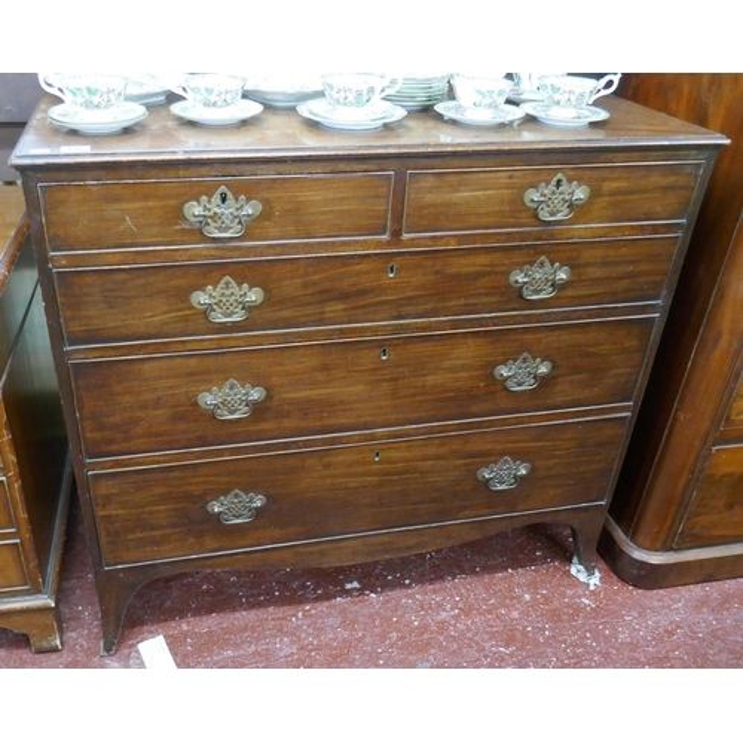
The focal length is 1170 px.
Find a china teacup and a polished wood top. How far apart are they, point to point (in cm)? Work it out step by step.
China teacup: pixel (86, 89), depth ≈ 164.6 cm
Polished wood top: pixel (338, 143), depth ≈ 164.8 cm
Difference across the image ≈ 36.2 cm
Depth difference = 164.8 − 164.6 = 0.2 cm
Distance = √(difference across the image² + depth difference²) = √(36.2² + 0.2²) = 36.2 cm
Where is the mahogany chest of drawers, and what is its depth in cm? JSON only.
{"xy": [352, 332], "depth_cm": 178.1}
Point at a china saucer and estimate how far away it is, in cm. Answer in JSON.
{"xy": [348, 121], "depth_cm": 168.3}
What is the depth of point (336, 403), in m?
1.84
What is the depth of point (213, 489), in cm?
187.6
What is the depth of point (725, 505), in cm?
214.4
